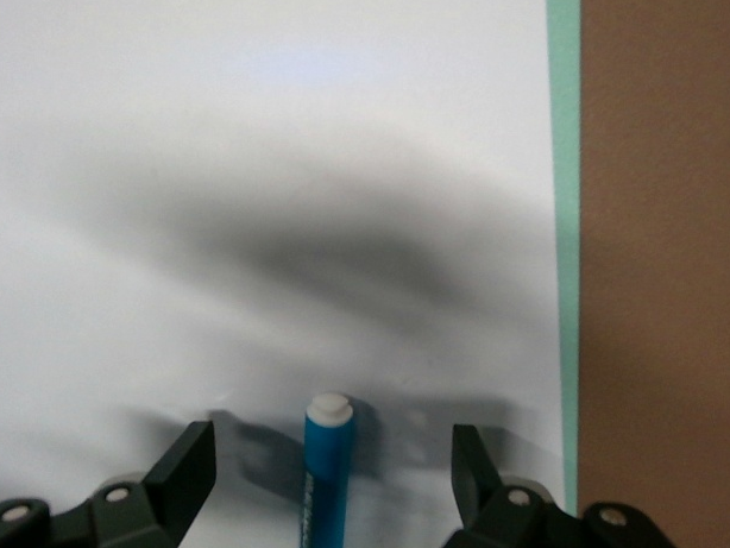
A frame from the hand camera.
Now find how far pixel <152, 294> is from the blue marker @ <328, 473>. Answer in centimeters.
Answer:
Estimated: 8.4 cm.
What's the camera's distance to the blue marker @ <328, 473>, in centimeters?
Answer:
Looks like 15.1 cm.
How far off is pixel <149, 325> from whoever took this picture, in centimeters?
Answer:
It's 15.6 cm away.
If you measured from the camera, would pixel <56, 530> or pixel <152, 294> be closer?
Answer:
It's pixel <56, 530>.
